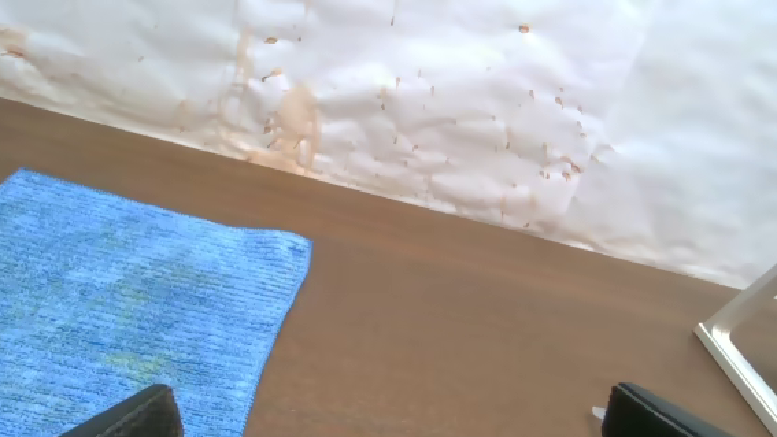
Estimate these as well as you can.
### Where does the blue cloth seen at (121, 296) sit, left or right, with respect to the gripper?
It's left for the blue cloth seen at (121, 296).

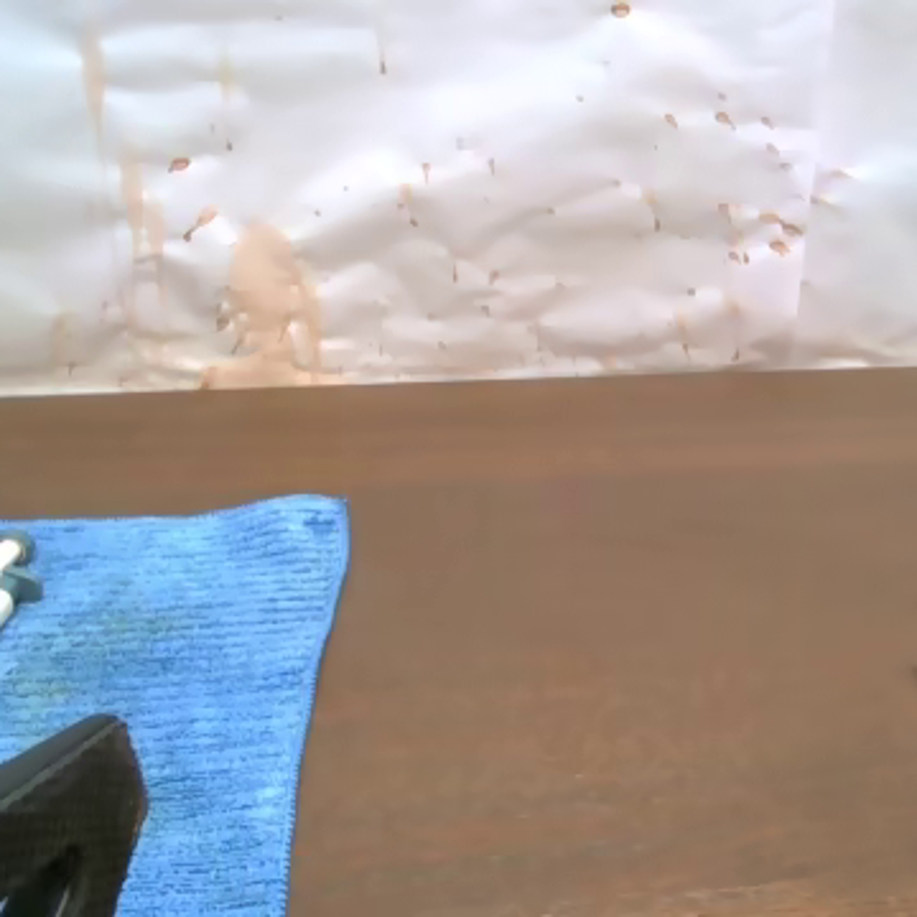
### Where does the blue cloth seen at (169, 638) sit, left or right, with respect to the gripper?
It's left for the blue cloth seen at (169, 638).

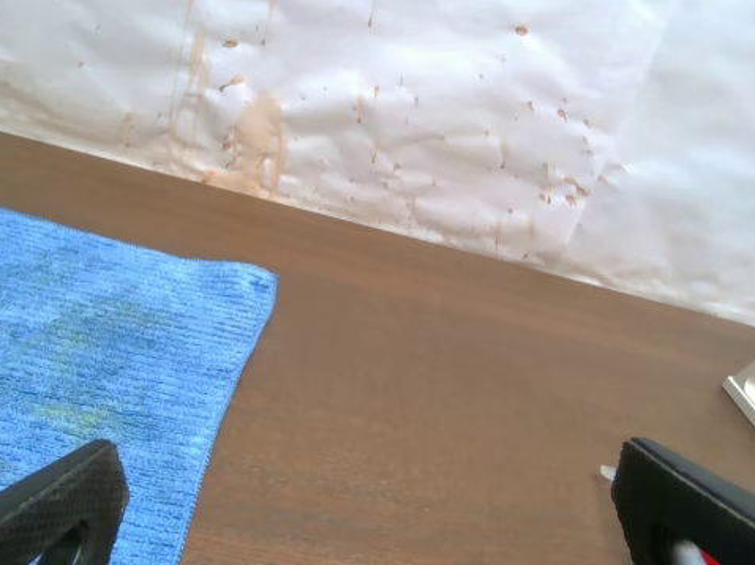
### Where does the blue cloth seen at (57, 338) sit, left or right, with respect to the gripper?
It's left for the blue cloth seen at (57, 338).

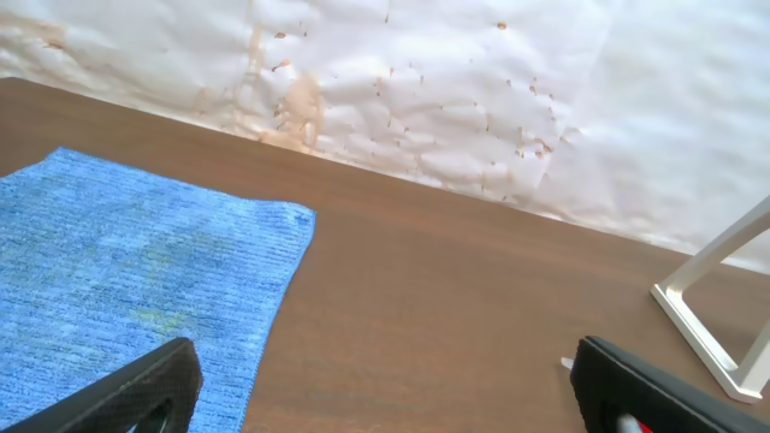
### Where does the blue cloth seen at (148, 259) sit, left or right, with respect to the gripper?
It's left for the blue cloth seen at (148, 259).

